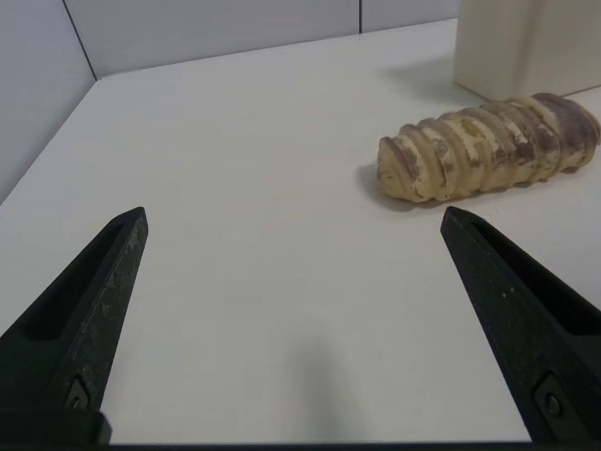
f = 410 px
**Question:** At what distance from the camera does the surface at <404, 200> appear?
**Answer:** 29.0 cm

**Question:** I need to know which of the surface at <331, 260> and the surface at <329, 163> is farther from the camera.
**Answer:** the surface at <329, 163>

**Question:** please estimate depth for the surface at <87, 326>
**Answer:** 7.5 cm

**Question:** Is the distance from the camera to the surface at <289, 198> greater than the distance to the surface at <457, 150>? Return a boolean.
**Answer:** true

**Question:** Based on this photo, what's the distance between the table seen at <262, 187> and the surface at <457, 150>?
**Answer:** 14.2 cm

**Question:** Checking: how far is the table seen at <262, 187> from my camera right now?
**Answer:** 32.1 cm

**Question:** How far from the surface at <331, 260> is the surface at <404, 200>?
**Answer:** 7.6 cm

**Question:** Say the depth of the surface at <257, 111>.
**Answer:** 43.4 cm

